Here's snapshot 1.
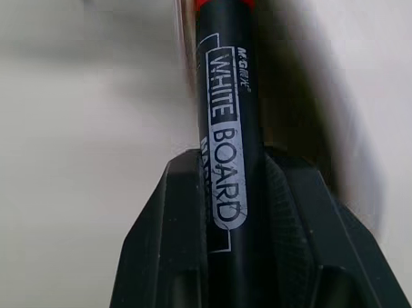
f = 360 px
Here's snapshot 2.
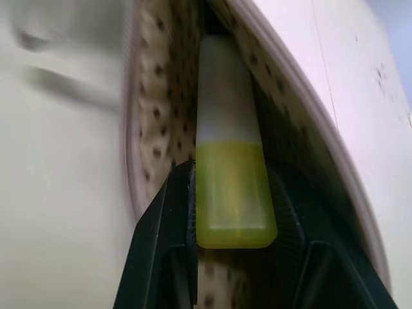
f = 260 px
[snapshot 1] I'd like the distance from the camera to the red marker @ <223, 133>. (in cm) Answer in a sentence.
The red marker @ <223, 133> lies at roughly 9 centimeters from the camera.

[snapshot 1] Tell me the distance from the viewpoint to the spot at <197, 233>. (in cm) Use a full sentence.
The distance from the camera to the spot at <197, 233> comes out to 6 centimeters.

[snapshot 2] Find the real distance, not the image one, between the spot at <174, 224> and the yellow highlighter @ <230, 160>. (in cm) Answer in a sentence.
The 3D distance between the spot at <174, 224> and the yellow highlighter @ <230, 160> comes to 3 centimeters.

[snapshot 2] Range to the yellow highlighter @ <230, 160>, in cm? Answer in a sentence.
The z-distance from the camera to the yellow highlighter @ <230, 160> is 8 centimeters.

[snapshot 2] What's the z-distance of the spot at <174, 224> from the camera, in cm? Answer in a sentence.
Relative to the camera, the spot at <174, 224> sits at a depth of 6 centimeters.

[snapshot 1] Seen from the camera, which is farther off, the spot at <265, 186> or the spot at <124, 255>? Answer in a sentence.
Given the spot at <265, 186> and the spot at <124, 255>, the farther one from the lens is the spot at <265, 186>.

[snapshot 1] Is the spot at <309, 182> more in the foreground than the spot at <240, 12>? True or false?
true

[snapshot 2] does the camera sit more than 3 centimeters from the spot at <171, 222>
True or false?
true

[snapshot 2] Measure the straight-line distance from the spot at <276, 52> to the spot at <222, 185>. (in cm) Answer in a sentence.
Measured in 3D, the distance from the spot at <276, 52> to the spot at <222, 185> is 4 centimeters.

